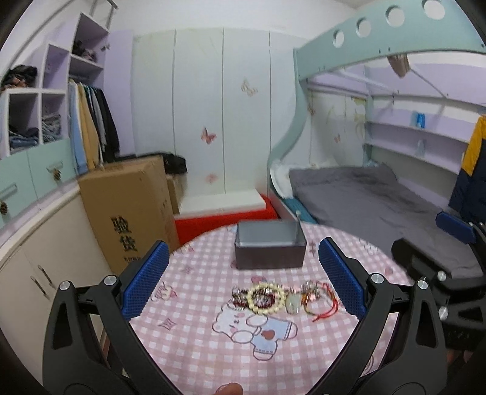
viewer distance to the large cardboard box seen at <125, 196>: 75.3 centimeters.
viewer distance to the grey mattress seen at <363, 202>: 101.7 centimeters.
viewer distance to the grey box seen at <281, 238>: 43.6 centimeters.
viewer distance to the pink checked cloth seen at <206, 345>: 20.1 centimeters.
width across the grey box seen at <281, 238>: 13.7 centimeters.
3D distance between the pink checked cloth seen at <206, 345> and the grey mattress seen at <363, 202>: 115.7 centimeters.
